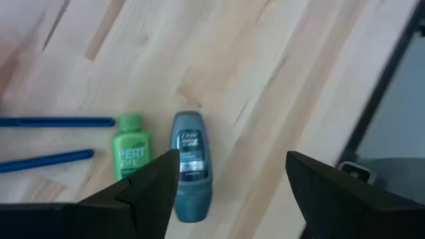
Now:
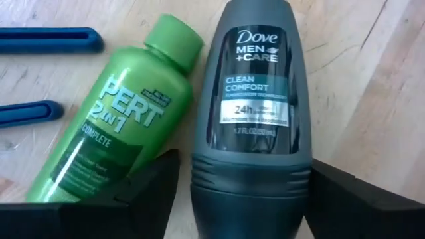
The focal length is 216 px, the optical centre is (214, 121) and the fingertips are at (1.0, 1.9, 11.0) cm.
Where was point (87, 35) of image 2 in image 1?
[109, 121]
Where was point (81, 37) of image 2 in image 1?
[106, 122]
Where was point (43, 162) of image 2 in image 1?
[83, 177]
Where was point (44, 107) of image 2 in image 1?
[87, 153]
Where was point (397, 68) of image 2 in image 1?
[251, 133]
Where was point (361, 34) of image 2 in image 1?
[233, 119]
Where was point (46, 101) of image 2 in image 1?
[87, 150]
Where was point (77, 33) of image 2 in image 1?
[104, 120]
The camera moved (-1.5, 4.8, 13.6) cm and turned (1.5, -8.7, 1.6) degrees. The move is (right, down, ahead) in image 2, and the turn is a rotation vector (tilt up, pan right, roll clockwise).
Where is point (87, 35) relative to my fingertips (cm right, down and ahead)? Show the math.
Same point in image 1: (109, 121)
Lens distortion: small
Corrected for the turn = (109, 121) rotated by (-1.5, 8.7, -1.6) degrees = (147, 129)
Disparity in y = 129 - 35 = 94 px
Pixels from centre = 129 - 121 = 8 px
Depth = (focal length * move down - pixels from centre * move ahead) / disparity = (216 * 4.8 - 8 * 13.6) / 94 = (1036.8 - 108.8) / 94 = 928 / 94 = 9.9 cm
Right of the camera = (x - centre x) * depth / focal length = (87 - 214) * 9.9 / 216 = -5.8 cm
Down from the camera = (y - centre y) * depth / focal length = (35 - 121) * 9.9 / 216 = -3.9 cm
From the fingertips = (right, down, depth) - fingertips = (-5.8, -3.9, 9.9) - (1.0, 1.9, 11.0) = (-6.8, -5.8, -1.1) cm
Would closing now pinch that exact spot? no
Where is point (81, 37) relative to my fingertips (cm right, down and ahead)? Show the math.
Same point in image 1: (106, 122)
Lens distortion: small
Corrected for the turn = (106, 122) rotated by (-1.5, 8.7, -1.6) degrees = (144, 130)
Disparity in y = 130 - 37 = 93 px
Pixels from centre = 130 - 121 = 9 px
Depth = (focal length * move down - pixels from centre * move ahead) / disparity = (216 * 4.8 - 9 * 13.6) / 93 = (1036.8 - 122.4) / 93 = 914.4 / 93 = 9.8 cm
Right of the camera = (x - centre x) * depth / focal length = (81 - 214) * 9.8 / 216 = -6.0 cm
Down from the camera = (y - centre y) * depth / focal length = (37 - 121) * 9.8 / 216 = -3.8 cm
From the fingertips = (right, down, depth) - fingertips = (-6.0, -3.8, 9.8) - (1.0, 1.9, 11.0) = (-7.0, -5.7, -1.2) cm
Would closing now pinch that exact spot? no
